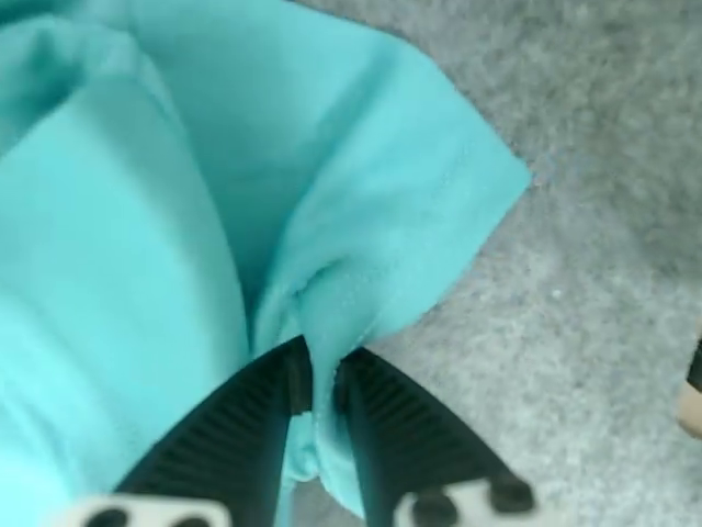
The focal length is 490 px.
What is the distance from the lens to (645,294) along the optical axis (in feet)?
0.456

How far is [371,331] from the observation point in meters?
0.132

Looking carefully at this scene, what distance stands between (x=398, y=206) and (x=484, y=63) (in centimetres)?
3.8

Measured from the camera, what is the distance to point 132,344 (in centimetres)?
14.1

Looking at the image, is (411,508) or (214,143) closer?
(411,508)

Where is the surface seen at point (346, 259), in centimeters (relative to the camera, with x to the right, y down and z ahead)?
(-0.1, -0.1, 12.8)

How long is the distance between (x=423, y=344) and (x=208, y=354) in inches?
2.44

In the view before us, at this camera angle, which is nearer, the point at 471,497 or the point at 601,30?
the point at 471,497

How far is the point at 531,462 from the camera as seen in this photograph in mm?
166

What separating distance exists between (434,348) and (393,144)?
63mm

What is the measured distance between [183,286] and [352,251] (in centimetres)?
4.5

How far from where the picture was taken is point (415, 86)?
110 millimetres

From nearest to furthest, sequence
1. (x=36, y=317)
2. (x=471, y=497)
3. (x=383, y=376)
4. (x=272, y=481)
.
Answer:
(x=471, y=497), (x=272, y=481), (x=383, y=376), (x=36, y=317)

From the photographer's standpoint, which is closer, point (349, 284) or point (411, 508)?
point (411, 508)

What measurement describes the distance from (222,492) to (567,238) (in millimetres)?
104

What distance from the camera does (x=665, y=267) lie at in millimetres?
135

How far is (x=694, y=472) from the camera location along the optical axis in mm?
168

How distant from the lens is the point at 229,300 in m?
0.134

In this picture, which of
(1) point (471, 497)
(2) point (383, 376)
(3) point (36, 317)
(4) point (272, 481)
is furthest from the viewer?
(3) point (36, 317)

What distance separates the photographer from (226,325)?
0.448 ft

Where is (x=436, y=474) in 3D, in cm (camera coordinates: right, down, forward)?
(1.5, 3.5, 8.4)

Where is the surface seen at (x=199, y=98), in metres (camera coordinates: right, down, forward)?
(-0.034, -0.038, 0.114)

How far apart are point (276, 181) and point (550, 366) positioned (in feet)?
0.319
